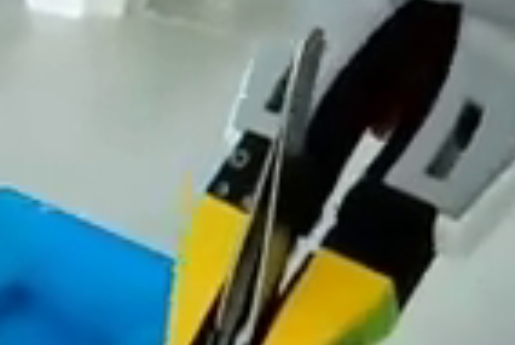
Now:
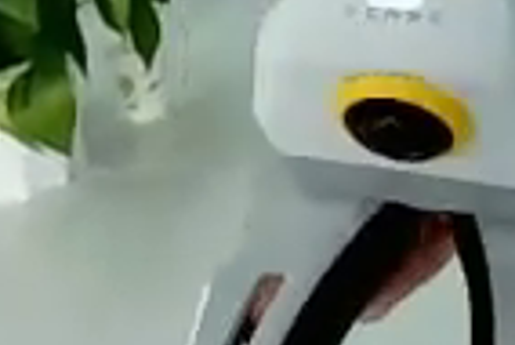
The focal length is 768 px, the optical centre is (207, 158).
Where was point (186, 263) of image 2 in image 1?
[192, 95]
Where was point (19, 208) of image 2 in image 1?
[73, 23]
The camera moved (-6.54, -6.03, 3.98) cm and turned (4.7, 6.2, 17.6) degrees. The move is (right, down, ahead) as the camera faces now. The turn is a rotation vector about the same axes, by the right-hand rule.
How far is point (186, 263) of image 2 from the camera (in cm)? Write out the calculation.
Same point in image 1: (192, 95)
Lens distortion: small
Without the rotation = (192, 95) rotated by (-4.7, -6.2, -17.6) degrees = (101, 177)
Parallax in y = 177 - 263 = -86 px
Pixels from centre = 177 - 158 = 19 px
Depth = (focal length * move down - pixels from centre * move ahead) / parallax = (768 * (-6.03) - 19 * 3.98) / (-86) = (-4631.04 - 75.62) / (-86) = -4706.66 / (-86) = 54.7 cm
